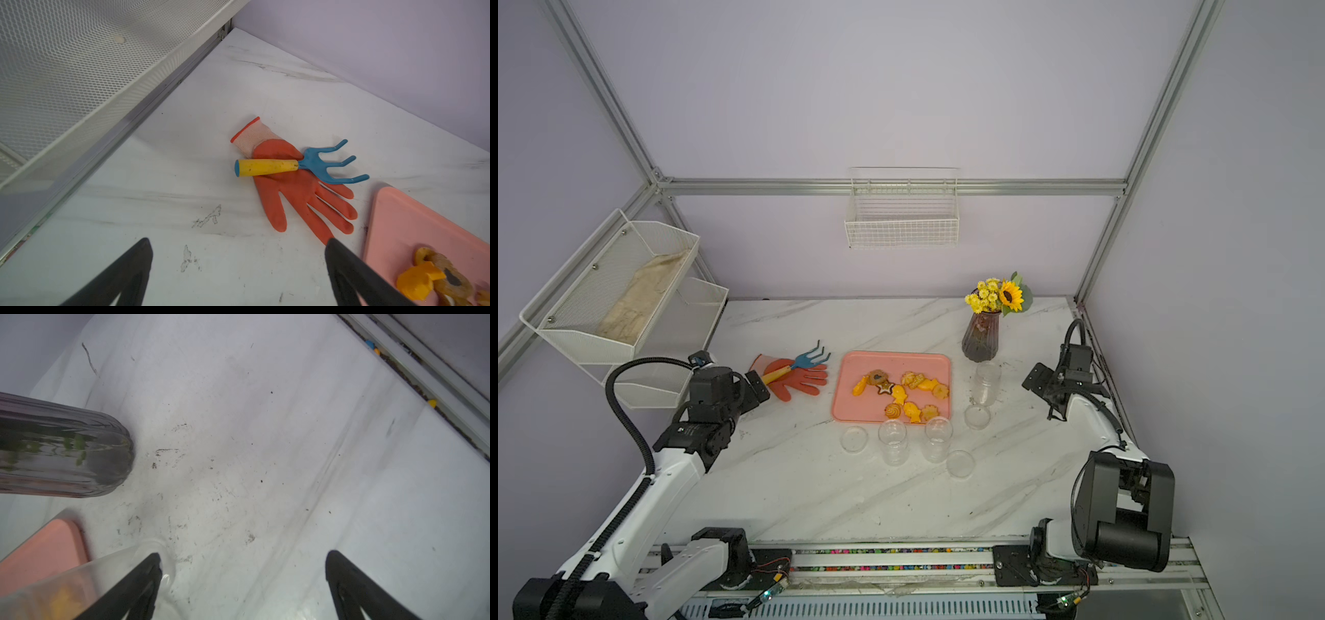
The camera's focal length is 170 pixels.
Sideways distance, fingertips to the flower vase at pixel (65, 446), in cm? 17.0 to the left
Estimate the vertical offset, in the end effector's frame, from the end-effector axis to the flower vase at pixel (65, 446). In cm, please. 2.8 up
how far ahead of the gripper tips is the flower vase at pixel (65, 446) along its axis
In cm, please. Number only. 9.0
